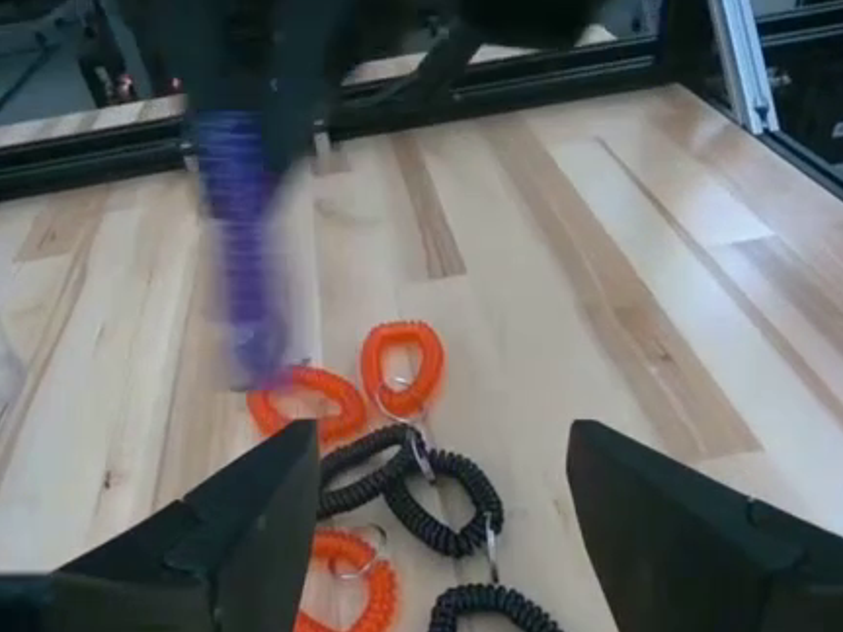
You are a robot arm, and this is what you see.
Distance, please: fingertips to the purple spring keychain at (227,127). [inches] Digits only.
4

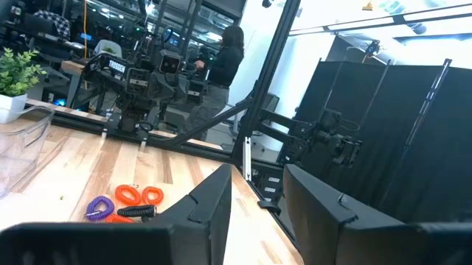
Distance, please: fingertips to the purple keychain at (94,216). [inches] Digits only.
15

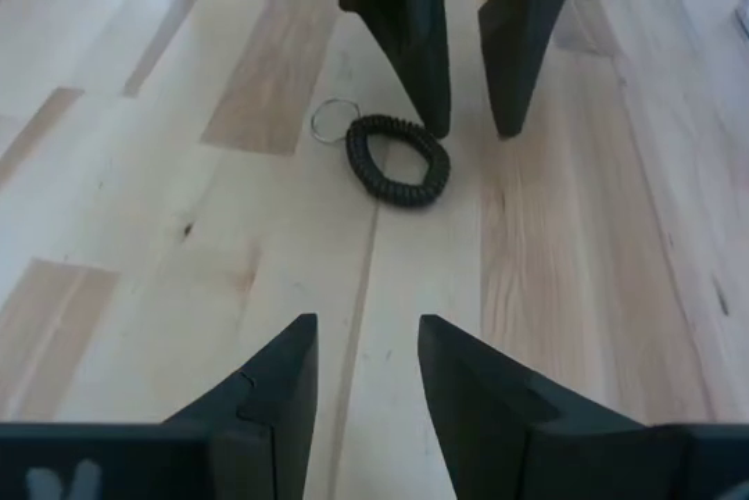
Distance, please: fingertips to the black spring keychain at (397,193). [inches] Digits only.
4

